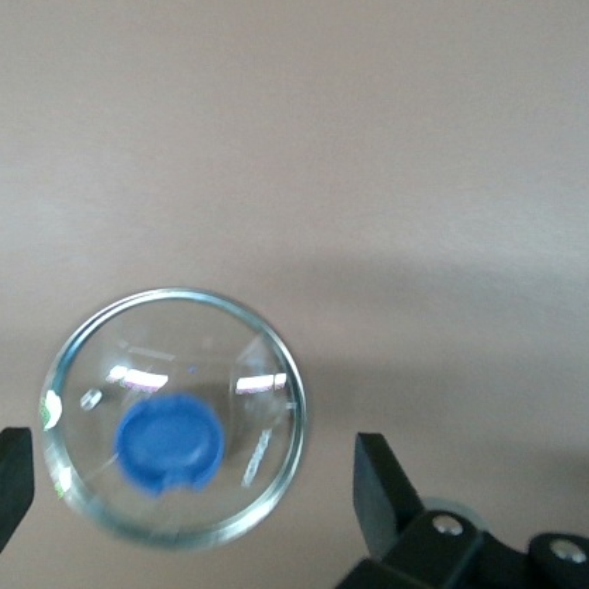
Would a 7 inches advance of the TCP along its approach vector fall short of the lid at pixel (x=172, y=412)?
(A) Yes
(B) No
(B) No
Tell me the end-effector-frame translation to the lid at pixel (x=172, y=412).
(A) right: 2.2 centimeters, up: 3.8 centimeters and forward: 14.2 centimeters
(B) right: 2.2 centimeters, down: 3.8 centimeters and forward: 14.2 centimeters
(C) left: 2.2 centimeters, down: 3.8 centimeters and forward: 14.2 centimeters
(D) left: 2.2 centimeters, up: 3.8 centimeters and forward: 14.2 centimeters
(C) left: 2.2 centimeters, down: 3.8 centimeters and forward: 14.2 centimeters
